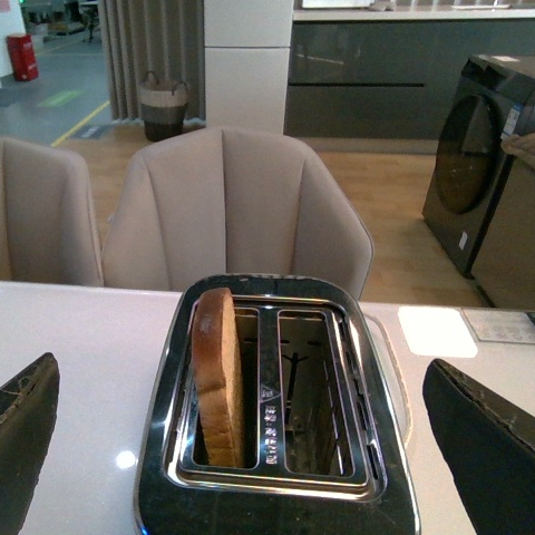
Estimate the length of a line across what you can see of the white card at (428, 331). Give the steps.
Physical size ≈ 9.5 cm
Edges: (403, 330), (470, 333)
Size in pixels = √((470 - 403)² + (333 - 330)²) = 67 px
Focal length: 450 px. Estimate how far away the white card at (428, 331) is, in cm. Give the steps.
Depth = focal length × physical size / size in pixels = 450 × 9.5 / 67 = 63.8 cm
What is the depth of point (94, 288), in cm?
74.3
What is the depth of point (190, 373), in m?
0.306
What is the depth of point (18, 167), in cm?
83.7
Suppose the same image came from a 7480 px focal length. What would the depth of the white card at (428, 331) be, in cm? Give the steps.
Depth = focal length × physical size / size in pixels = 7480 × 9.5 / 67 = 1060.6 cm
